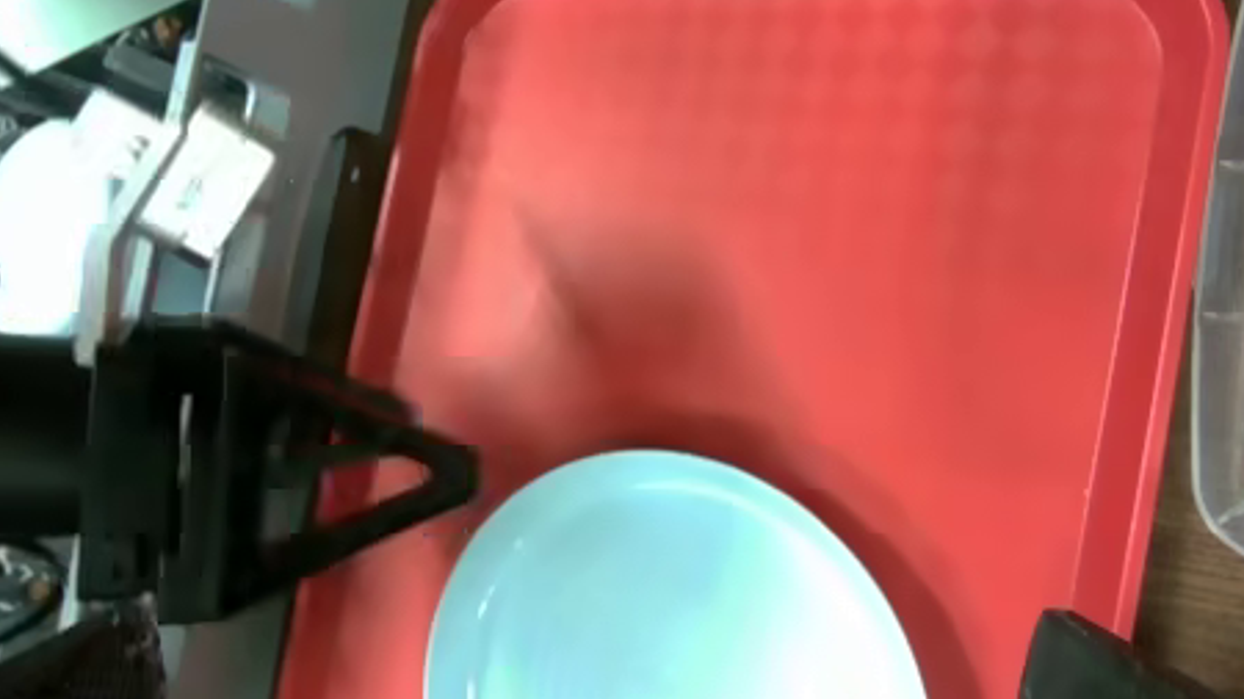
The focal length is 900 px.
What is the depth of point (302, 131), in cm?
37.6
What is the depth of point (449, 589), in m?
0.340
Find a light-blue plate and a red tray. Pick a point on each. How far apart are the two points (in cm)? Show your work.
Light-blue plate: pixel (675, 672), depth ≈ 32.0 cm
Red tray: pixel (794, 227), depth ≈ 32.5 cm
Offset in the image plane ≈ 16.5 cm
Depth offset = 32.5 − 32.0 = 0.5 cm
Distance = √(offset in the image plane² + depth offset²) = √(16.5² + 0.5²) = 16.5 cm
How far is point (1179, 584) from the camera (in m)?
0.262
